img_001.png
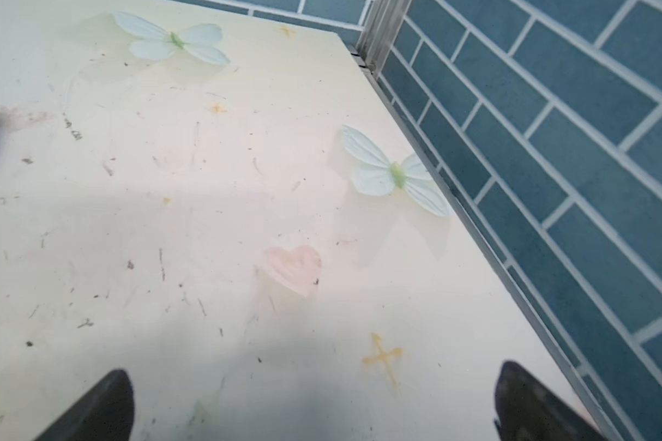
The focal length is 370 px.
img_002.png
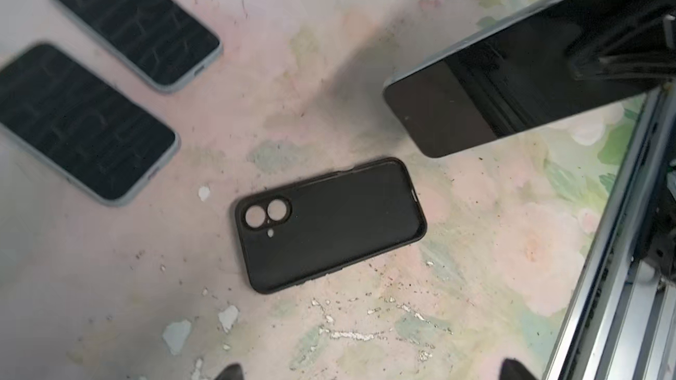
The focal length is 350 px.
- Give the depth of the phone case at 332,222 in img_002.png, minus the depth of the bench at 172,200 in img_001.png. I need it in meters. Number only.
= 0.065
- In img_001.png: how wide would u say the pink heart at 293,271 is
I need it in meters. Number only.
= 0.036
